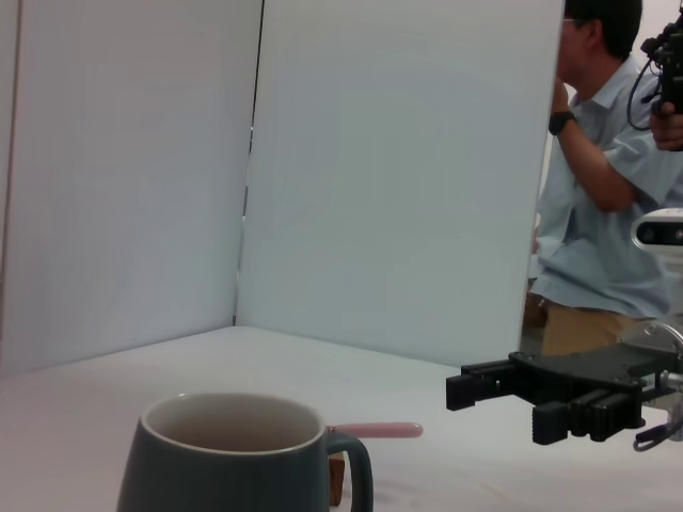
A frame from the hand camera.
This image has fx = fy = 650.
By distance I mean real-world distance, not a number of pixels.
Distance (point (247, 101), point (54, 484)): 23.7 inches.
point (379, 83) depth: 33.6 inches.
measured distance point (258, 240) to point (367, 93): 10.0 inches.
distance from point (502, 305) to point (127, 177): 18.5 inches.
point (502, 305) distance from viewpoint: 32.2 inches.
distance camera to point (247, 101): 34.9 inches.
